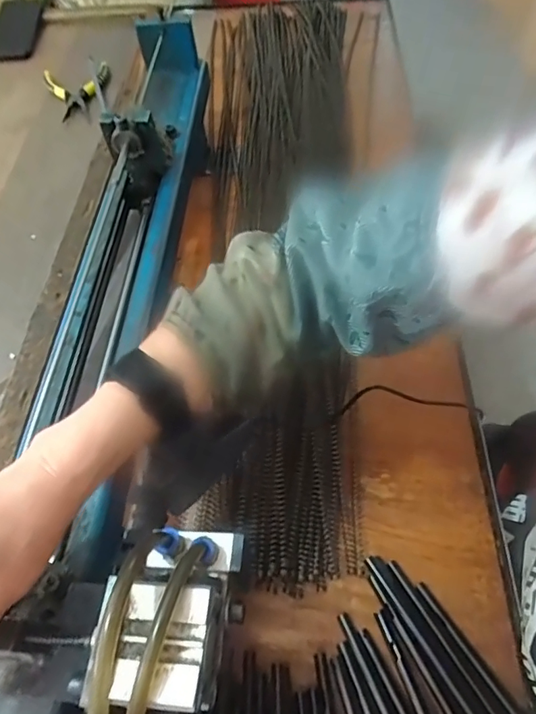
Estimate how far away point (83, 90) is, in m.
0.795
